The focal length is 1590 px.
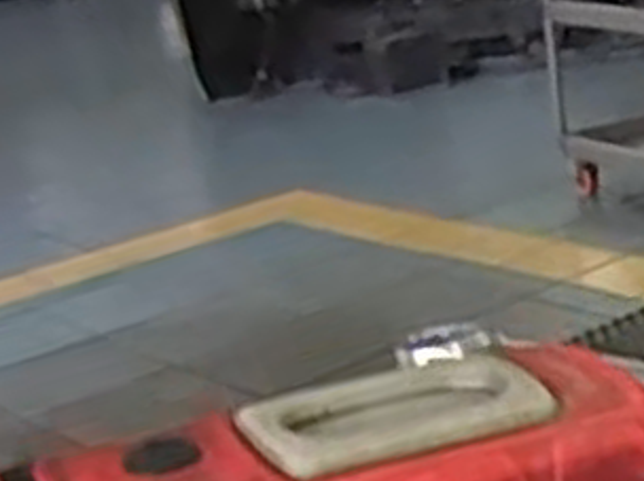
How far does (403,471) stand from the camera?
0.900 feet

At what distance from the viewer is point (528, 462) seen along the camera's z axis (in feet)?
0.92

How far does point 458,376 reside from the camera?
308mm

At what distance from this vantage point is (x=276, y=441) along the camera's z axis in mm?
284

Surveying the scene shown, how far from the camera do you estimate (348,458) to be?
27.7cm

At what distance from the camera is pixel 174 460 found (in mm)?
282

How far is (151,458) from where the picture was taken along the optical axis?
0.28m

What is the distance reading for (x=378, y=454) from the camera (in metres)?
0.28
